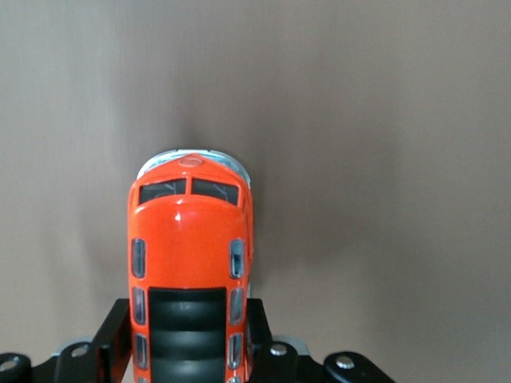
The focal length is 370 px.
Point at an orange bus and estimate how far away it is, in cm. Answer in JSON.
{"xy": [190, 199], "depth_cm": 12.5}
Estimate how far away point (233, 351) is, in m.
0.128
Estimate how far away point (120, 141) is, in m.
0.158
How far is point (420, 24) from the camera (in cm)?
15.8
